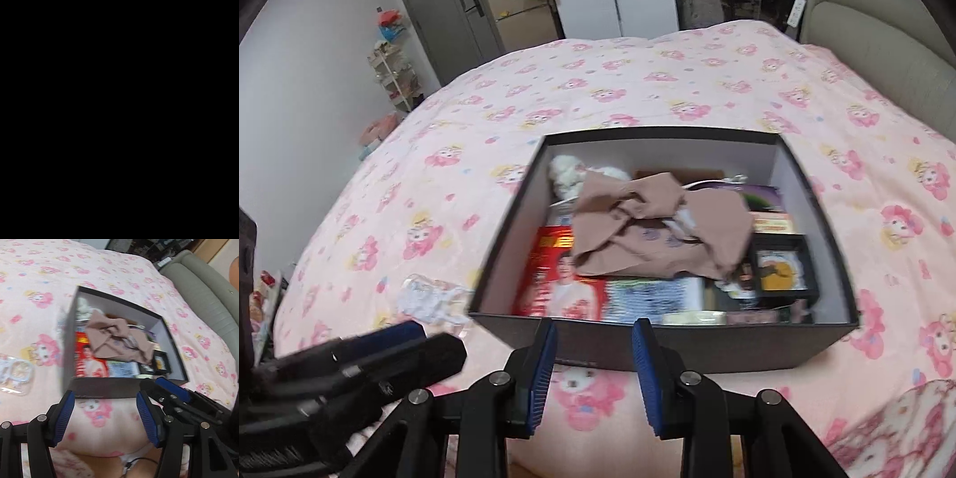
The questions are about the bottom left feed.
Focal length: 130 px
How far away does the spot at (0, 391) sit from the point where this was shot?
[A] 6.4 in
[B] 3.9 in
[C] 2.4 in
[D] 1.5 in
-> A
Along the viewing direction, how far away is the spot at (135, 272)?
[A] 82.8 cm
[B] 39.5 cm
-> A
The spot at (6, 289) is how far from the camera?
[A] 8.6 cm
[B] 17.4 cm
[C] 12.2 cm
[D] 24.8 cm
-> D
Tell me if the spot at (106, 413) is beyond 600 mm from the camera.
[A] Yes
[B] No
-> B
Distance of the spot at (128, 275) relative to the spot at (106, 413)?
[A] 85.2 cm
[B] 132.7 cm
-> A
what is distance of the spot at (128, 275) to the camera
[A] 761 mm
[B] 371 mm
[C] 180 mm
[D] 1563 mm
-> A
